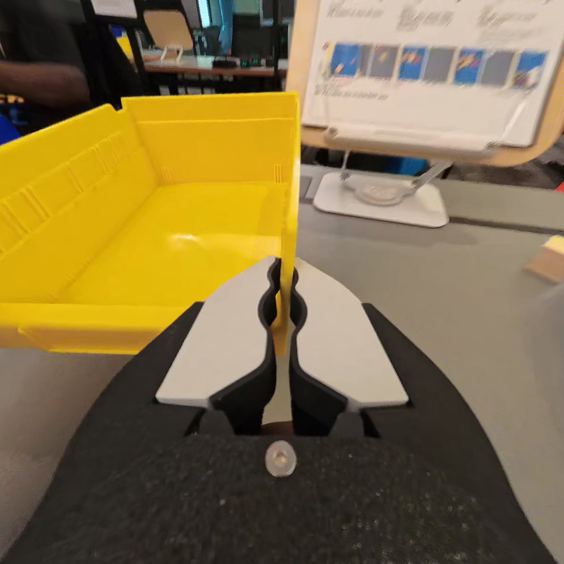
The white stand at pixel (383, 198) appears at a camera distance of 466 millimetres.
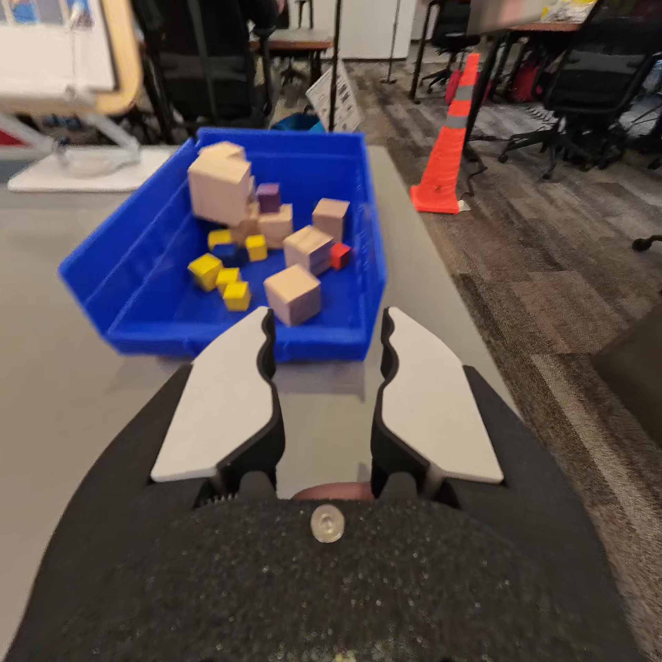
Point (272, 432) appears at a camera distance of 70 millimetres.
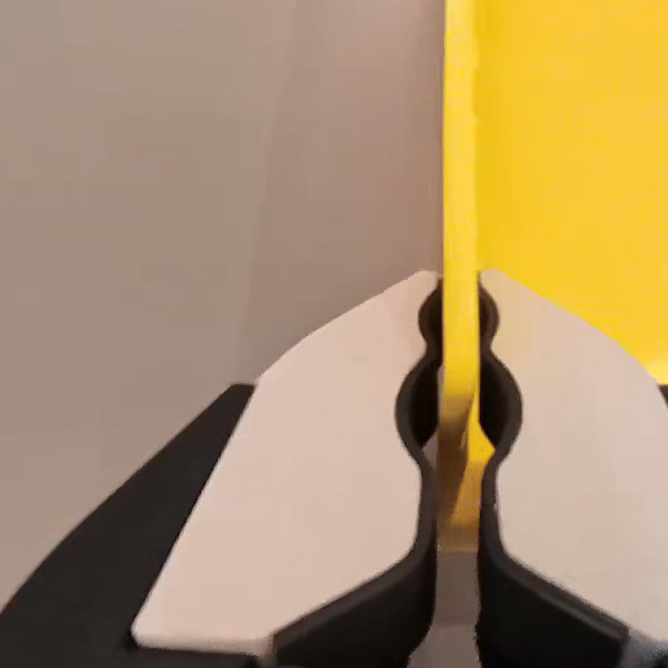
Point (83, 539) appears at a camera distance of 79 millimetres.
